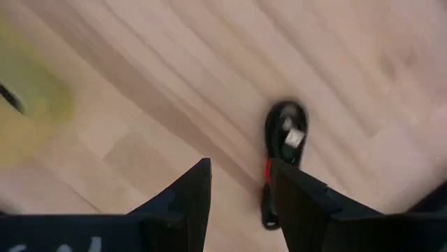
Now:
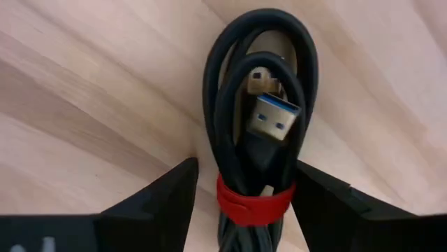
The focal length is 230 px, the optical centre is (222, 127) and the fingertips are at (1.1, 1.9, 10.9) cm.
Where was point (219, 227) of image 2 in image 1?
[263, 199]
